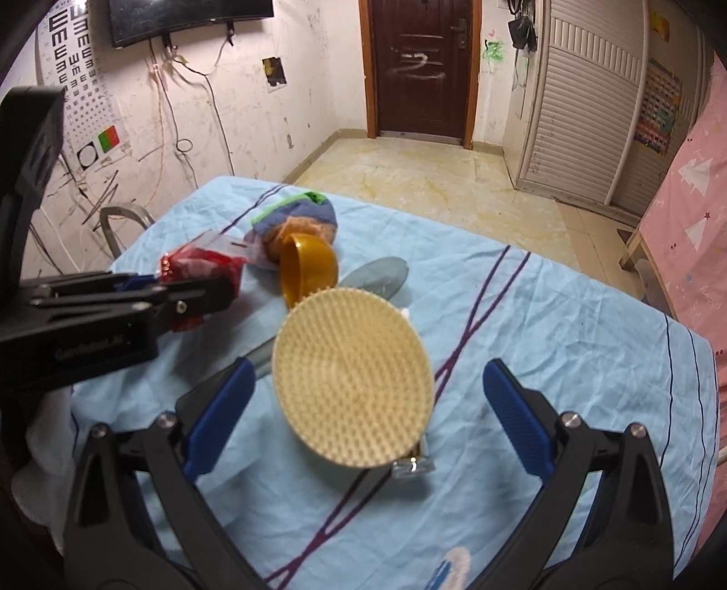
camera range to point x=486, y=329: 0.142m.
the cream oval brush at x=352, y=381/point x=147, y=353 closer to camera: Point x=147, y=353.
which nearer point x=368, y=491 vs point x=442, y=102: Point x=368, y=491.
